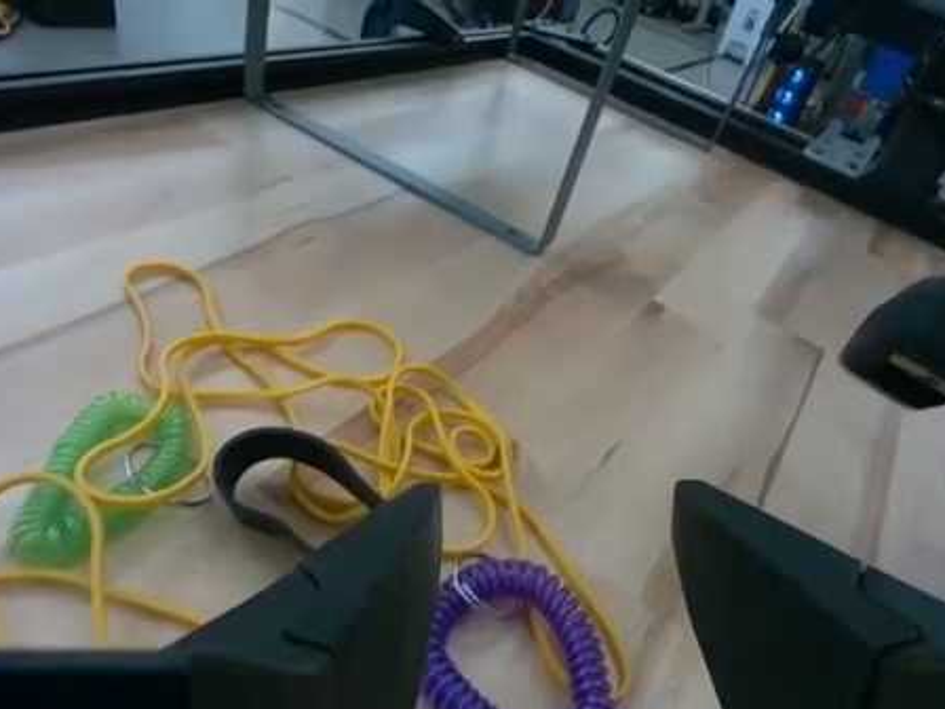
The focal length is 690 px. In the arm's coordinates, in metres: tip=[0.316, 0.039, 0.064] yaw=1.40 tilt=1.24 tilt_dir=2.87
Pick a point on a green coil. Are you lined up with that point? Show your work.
Green coil: pixel (47, 534)
Going straight down, the gripper lands at: (460, 707)
Offset right in the picture ≈ -0.102 m
Offset up in the picture ≈ 0.030 m
Picture right, in the arm's axes = (cos(yaw), sin(yaw)) = (cos(1.40), sin(1.40)) = (0.170, 0.985)
Picture up, in the arm's axes = (-sin(yaw), cos(yaw)) = (-0.985, 0.170)
Move = offset right × picture right + offset up × picture up = -0.102 × (0.170, 0.985) + 0.030 × (-0.985, 0.170) = (-0.047, -0.095) m
Goal = tip + move = (0.316, 0.039) + (-0.047, -0.095) = (0.269, -0.056) m
Distance to move = √((-0.047)² + (-0.095)²) = 0.106 m
Lined up (within 0.02 m)? 0.106 ≥ 0.02, so no
